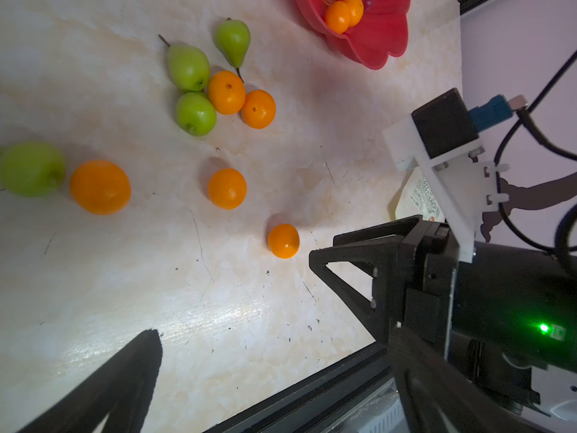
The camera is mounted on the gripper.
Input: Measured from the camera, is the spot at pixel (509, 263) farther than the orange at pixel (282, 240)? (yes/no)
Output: no
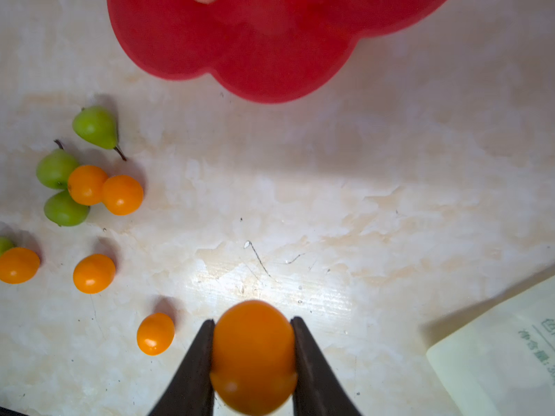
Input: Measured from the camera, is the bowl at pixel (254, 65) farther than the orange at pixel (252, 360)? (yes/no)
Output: yes
